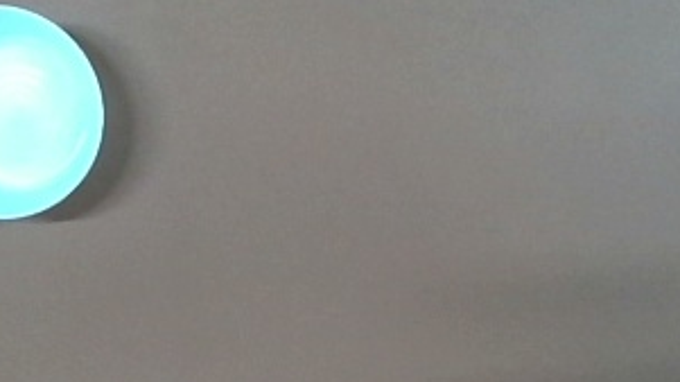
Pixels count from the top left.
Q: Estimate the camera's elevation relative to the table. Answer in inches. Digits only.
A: 21.4
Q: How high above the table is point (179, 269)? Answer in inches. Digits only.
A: 0.0
